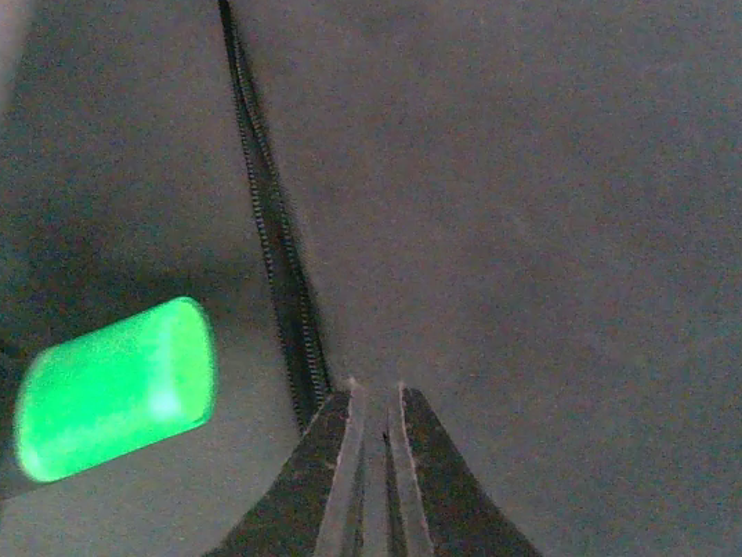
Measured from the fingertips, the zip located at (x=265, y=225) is 85 millimetres away.
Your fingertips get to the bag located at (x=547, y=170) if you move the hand 61 millimetres right, 5 millimetres up and 114 millimetres forward.
